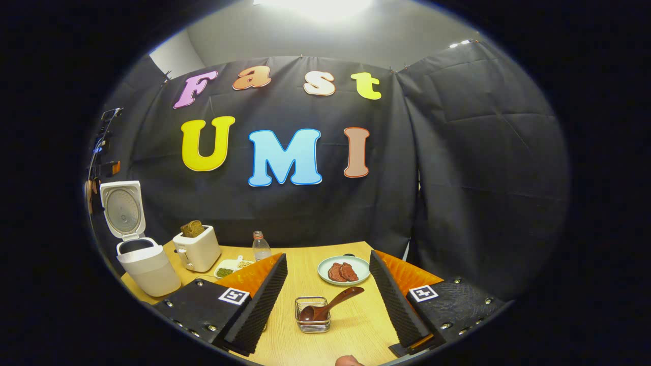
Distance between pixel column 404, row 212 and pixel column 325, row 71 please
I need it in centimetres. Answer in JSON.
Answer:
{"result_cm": 105.1}
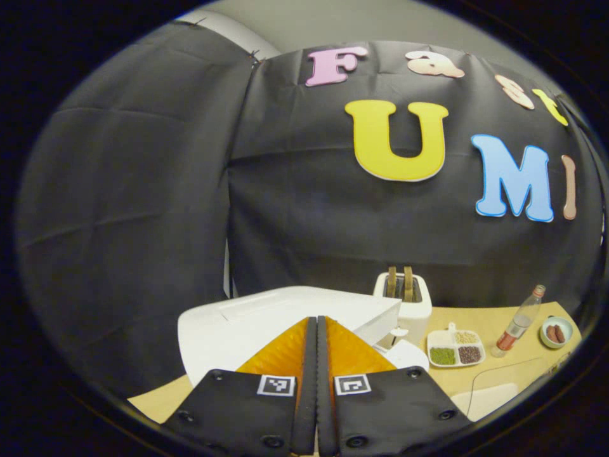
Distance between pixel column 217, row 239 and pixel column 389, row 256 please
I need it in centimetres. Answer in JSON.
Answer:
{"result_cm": 69.6}
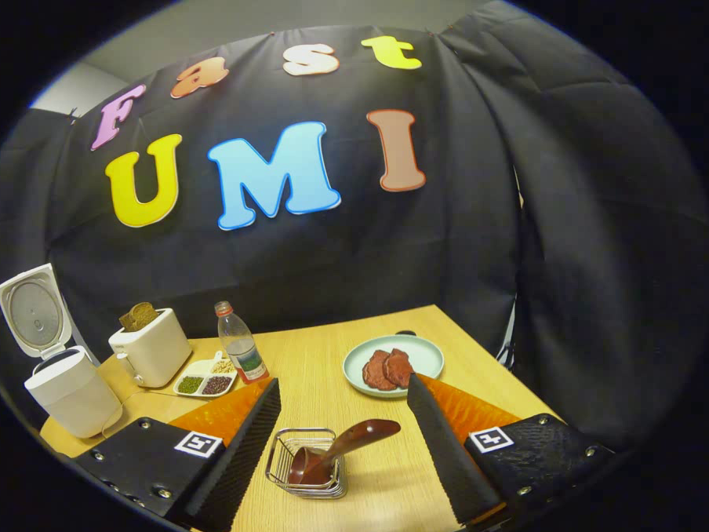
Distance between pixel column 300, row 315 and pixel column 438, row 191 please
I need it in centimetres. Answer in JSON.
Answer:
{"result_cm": 58.7}
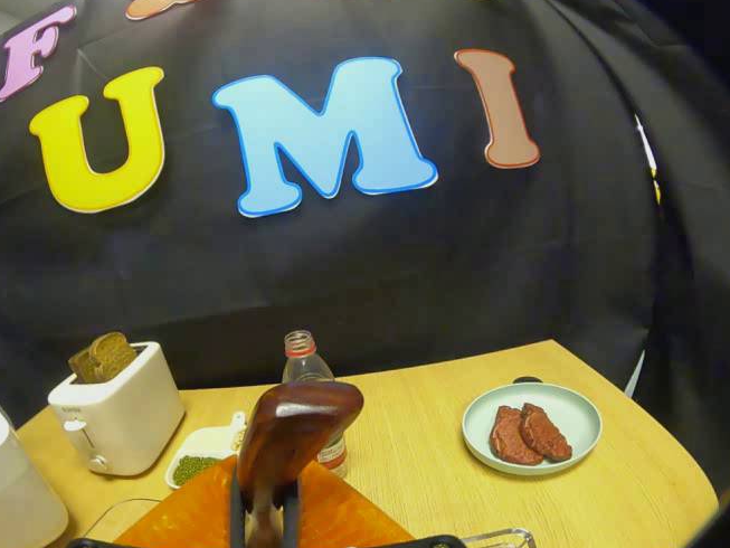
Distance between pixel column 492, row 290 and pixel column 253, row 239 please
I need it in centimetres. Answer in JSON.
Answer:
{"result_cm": 47.0}
